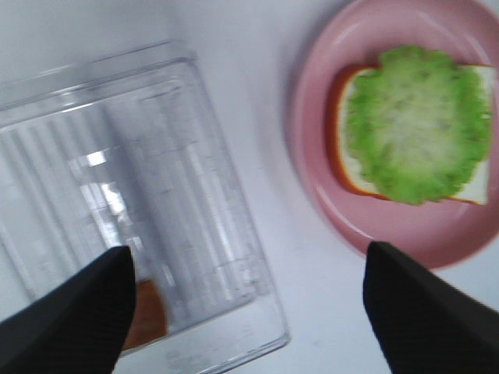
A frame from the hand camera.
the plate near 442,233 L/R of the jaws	Right.
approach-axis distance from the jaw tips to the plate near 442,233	6.9 inches.
